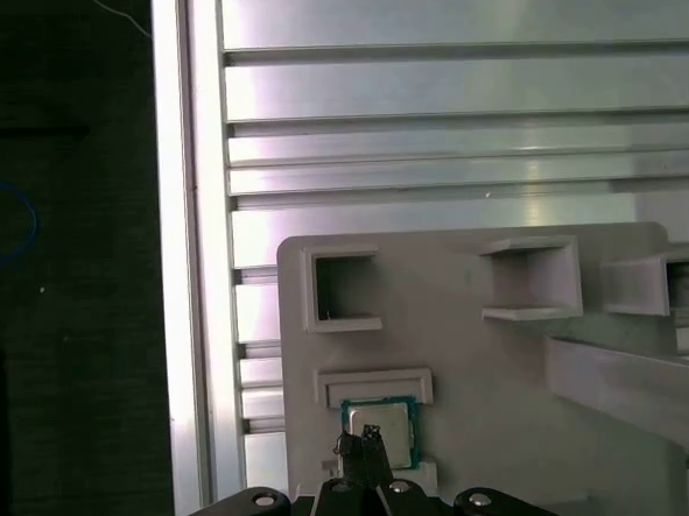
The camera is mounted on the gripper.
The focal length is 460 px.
Depth reading at point (25,99)? Round it.
42 inches
Relative to point (269,108), how far back does point (4,341) sit? Round it.
30 inches
between point (644,221) and point (48,41) which is further from camera
point (48,41)
which is nearer, point (666,482) or point (47,367)
point (666,482)
What's the spatial distance between point (48,41) and point (666,482)? Round it.
54 inches
Tell me how far it is between point (644,221) and point (47,367). Round it.
46 inches
